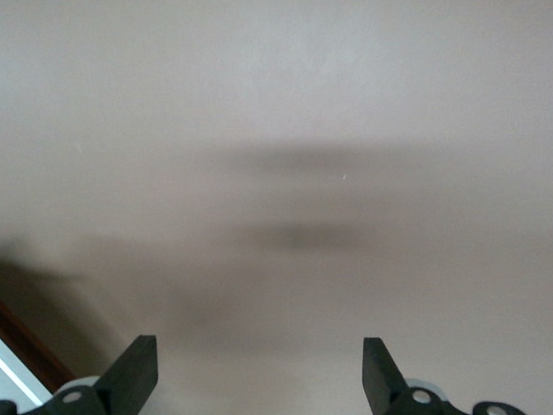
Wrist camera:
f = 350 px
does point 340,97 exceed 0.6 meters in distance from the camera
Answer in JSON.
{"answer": false}
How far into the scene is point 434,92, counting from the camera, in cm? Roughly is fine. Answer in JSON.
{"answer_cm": 38}
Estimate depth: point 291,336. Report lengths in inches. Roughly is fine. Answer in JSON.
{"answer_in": 20}
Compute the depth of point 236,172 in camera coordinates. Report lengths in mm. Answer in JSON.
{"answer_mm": 434}
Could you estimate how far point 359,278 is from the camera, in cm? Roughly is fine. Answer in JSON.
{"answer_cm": 46}
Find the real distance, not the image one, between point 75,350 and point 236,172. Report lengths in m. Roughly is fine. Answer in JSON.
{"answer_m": 0.40}
